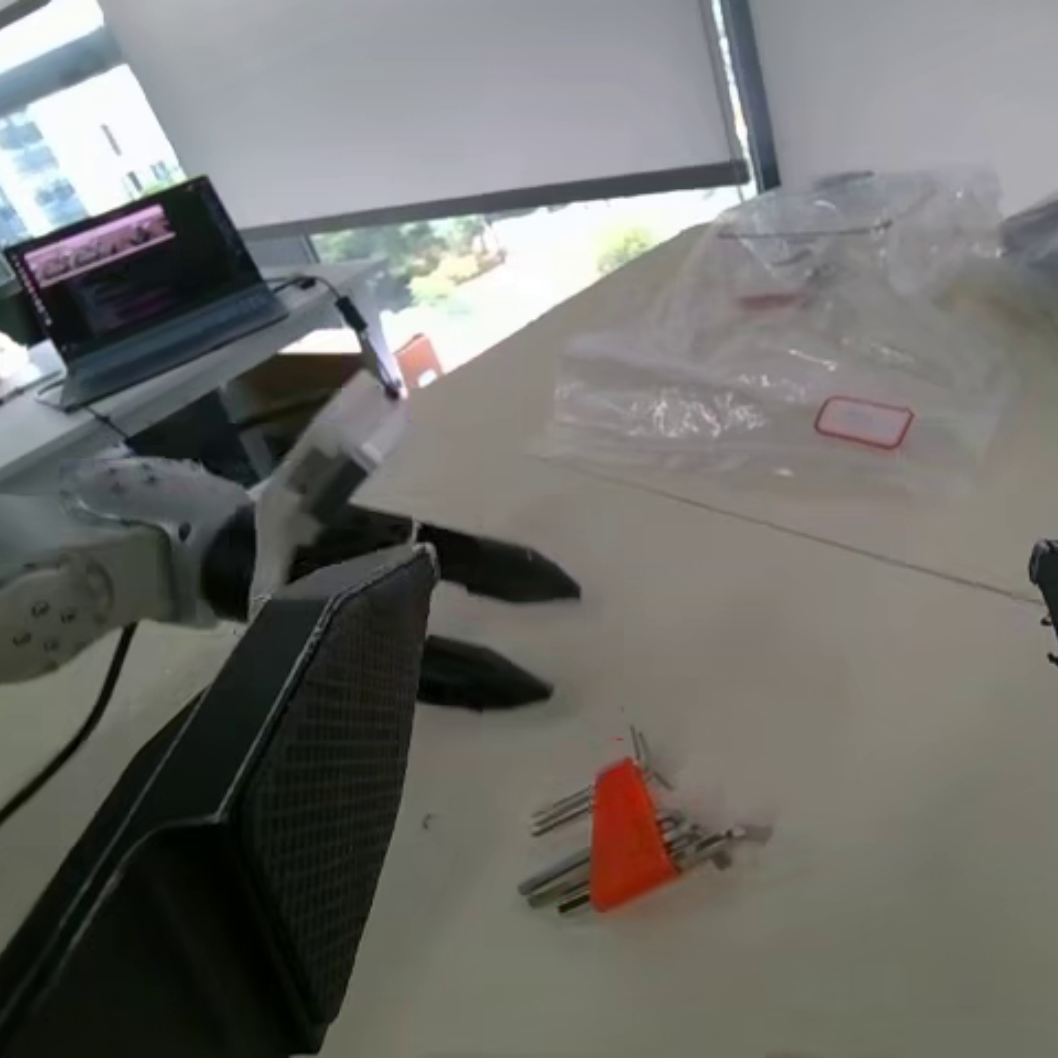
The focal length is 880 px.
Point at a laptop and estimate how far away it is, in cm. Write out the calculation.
Position in the image: (146, 285)
Edge pixels: (43, 327), (248, 251)
Size in pixels = sqrt((248 - 43)^2 + (327 - 251)^2) = 219 px
Real size ≈ 27.4 cm
Distance = focal length * real size / size in pixels = 880 * 27.4 / 219 = 110.1 cm
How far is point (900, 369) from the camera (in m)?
0.510
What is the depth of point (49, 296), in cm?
110.9
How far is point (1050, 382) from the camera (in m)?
0.458
